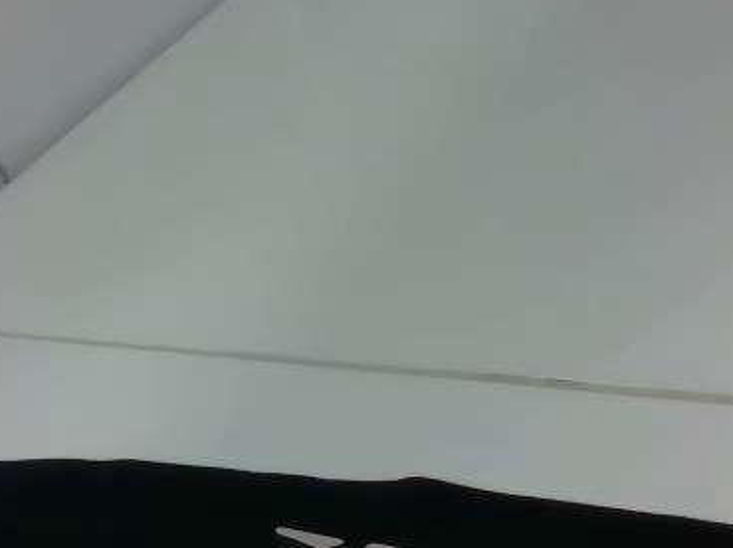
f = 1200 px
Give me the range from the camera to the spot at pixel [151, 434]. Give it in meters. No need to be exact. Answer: 0.58
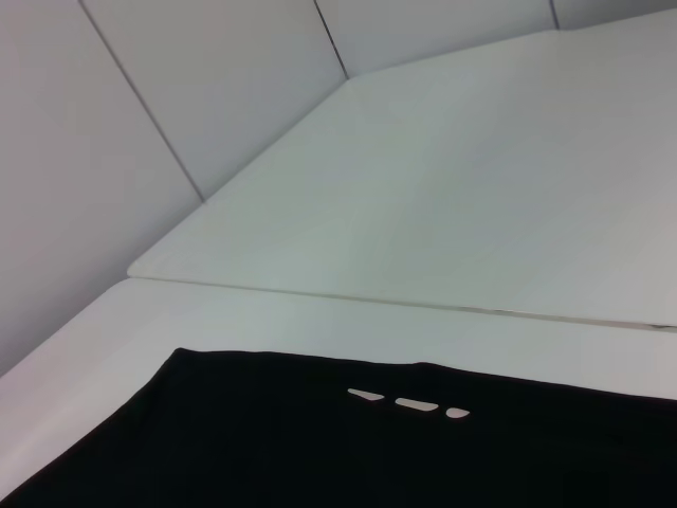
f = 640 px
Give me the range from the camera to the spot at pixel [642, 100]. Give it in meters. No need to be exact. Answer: 0.66
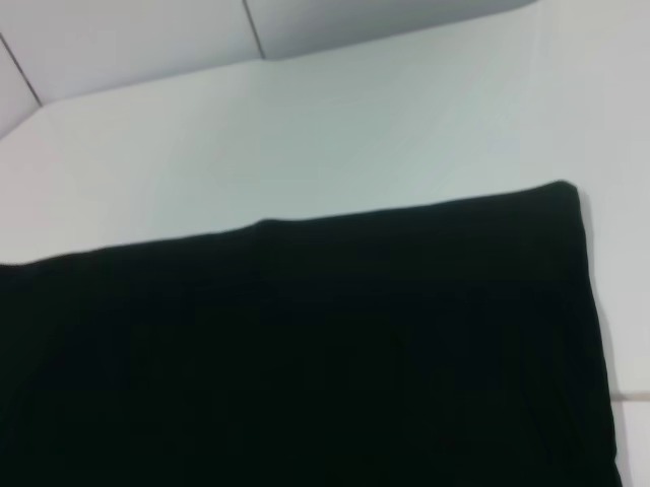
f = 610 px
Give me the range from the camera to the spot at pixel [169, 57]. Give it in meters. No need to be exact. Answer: 0.95
